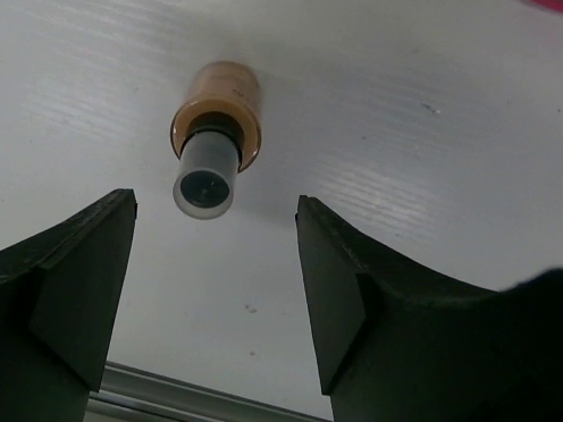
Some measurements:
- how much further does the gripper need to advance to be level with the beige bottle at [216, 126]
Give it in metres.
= 0.025
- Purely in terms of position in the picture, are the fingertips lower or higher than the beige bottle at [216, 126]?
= lower
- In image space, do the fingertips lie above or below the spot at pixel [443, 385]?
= above
